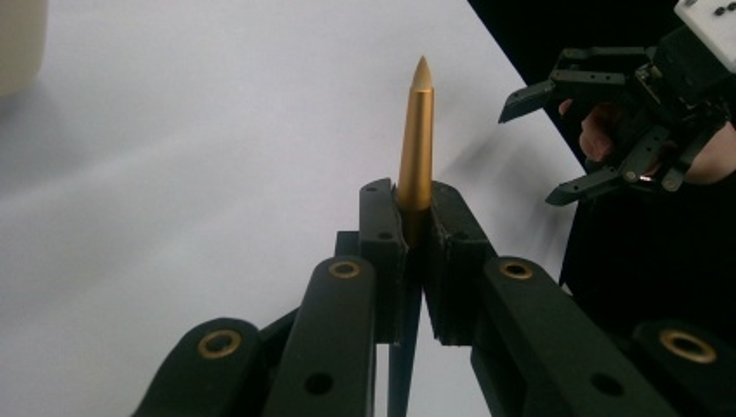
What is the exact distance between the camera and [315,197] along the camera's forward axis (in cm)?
20.0

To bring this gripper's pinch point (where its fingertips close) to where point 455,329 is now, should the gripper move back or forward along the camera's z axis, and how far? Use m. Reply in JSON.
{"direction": "back", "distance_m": 0.028}

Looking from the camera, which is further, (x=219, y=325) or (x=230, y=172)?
(x=230, y=172)

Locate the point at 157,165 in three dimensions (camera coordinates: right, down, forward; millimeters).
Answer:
(-87, -18, 155)

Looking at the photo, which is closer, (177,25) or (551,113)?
(177,25)

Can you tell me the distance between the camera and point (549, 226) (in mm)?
366

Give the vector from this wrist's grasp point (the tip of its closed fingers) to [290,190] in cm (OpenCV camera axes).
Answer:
(-4.9, -1.1, 8.1)

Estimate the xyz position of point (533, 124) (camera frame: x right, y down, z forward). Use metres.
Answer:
(0.194, -0.099, 0.441)

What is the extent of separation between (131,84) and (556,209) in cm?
38.1

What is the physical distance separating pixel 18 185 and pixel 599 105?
0.367 metres

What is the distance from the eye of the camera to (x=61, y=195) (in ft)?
0.427

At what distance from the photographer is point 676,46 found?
0.234 m

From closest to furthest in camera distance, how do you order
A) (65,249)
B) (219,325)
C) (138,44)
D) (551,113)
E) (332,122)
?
1. (219,325)
2. (65,249)
3. (138,44)
4. (332,122)
5. (551,113)

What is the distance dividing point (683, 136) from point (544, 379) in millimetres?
283

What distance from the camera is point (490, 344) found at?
7.4 cm

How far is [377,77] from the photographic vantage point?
281 millimetres

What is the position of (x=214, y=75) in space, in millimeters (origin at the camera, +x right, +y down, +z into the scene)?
(-78, -67, 190)

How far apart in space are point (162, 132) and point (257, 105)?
0.177ft

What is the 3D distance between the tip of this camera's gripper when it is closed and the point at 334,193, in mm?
103

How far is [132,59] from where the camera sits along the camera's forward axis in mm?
166

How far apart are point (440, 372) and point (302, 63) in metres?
0.201

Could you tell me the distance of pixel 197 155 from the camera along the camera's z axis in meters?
0.167

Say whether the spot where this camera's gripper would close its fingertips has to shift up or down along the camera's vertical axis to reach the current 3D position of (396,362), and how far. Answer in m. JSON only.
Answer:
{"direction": "down", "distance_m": 0.038}

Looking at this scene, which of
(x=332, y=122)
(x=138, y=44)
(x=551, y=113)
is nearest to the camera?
(x=138, y=44)

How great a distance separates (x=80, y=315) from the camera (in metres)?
0.121

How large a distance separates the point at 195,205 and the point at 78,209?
4.0cm

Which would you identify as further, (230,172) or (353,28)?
(353,28)
